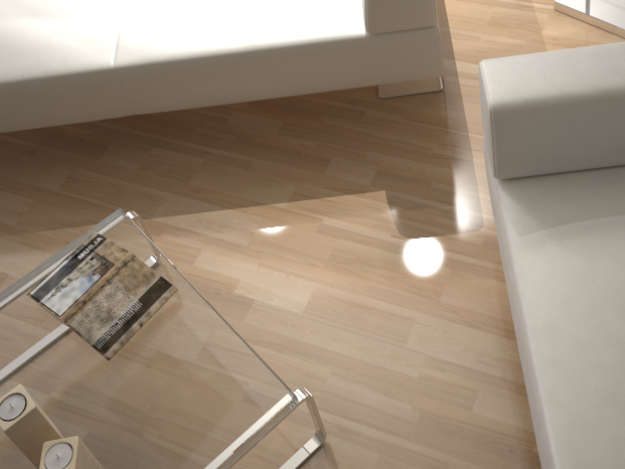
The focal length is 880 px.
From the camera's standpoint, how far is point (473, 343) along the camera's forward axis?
212cm

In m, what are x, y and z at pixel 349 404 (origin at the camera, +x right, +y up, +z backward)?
(0.09, -0.37, -2.09)

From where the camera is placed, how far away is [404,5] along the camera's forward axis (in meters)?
2.18

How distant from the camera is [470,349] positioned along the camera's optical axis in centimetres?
211

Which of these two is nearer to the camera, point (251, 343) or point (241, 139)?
point (251, 343)

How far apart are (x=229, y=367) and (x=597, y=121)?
909mm

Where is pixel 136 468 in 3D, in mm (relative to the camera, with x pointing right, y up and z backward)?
(-335, -437, -1821)

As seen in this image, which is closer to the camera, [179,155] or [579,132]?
[579,132]

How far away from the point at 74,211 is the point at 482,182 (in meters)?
1.16

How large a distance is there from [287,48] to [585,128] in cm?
86

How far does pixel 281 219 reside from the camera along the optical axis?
2.44 m

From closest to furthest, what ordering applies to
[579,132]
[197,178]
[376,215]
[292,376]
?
1. [579,132]
2. [292,376]
3. [376,215]
4. [197,178]

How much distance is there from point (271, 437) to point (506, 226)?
2.33 feet

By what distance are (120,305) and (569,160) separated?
1.02m

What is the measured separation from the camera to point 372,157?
8.24 feet

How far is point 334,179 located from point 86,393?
90cm

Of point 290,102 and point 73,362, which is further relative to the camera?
point 290,102

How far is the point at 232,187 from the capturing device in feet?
8.32

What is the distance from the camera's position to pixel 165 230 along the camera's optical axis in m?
2.49

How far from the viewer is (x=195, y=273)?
2383 millimetres

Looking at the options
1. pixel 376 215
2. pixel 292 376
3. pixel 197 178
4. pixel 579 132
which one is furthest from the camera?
pixel 197 178

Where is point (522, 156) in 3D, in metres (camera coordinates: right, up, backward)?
(0.44, 0.16, -1.84)

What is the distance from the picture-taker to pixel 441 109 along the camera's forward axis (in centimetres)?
258
